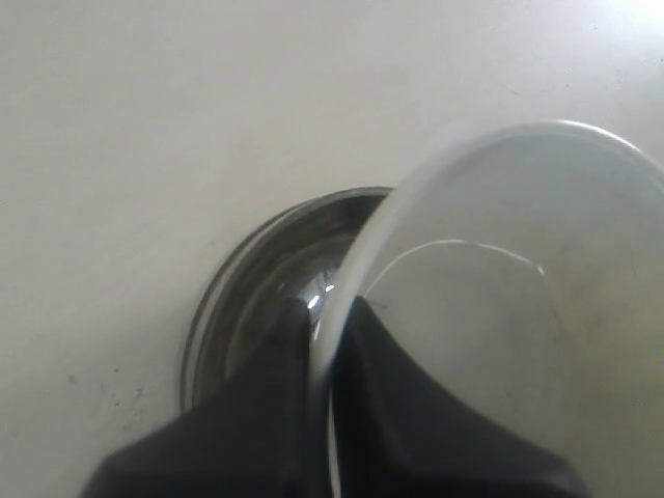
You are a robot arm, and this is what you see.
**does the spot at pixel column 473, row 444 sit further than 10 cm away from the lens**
no

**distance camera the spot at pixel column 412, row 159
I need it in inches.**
11.5 in

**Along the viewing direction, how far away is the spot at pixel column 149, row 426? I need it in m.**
0.223 m

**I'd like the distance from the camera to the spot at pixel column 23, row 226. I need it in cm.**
21.7 cm

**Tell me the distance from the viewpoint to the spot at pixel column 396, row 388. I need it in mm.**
81 mm

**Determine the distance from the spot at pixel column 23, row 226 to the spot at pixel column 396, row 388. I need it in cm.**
19.6 cm

